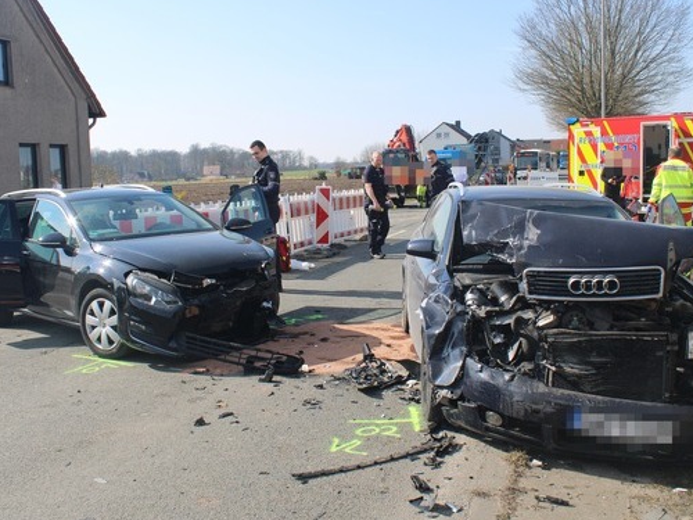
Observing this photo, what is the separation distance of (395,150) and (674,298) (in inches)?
1199

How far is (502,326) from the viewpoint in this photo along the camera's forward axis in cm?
437

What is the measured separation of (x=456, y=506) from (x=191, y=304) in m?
3.24

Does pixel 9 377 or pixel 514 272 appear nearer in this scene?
pixel 514 272

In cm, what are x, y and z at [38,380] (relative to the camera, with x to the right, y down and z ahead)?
(-262, 102, 631)

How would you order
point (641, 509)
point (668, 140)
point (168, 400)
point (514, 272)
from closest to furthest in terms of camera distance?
1. point (641, 509)
2. point (514, 272)
3. point (168, 400)
4. point (668, 140)

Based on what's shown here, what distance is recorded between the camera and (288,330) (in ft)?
25.5

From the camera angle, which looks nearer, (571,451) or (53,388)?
(571,451)

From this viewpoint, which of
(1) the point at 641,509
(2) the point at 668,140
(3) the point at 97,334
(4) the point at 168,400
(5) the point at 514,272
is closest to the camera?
(1) the point at 641,509

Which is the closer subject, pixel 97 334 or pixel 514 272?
pixel 514 272

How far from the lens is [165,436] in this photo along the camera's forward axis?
489 cm

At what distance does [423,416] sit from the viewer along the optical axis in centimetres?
505

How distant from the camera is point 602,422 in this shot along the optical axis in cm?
390

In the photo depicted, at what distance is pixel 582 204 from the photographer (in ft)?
19.8

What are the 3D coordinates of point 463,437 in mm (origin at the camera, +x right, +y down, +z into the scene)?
(737, 1116, 4691)

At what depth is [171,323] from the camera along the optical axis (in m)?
6.20

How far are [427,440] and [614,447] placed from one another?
1171mm

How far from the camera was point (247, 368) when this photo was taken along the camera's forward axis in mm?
6291

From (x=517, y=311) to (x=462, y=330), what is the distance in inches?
14.1

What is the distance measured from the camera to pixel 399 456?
4.41 m

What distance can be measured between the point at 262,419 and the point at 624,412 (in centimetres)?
240

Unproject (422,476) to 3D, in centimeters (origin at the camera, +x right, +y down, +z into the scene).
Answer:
(42, 121, 416)

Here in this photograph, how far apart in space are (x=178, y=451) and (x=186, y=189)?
163 feet
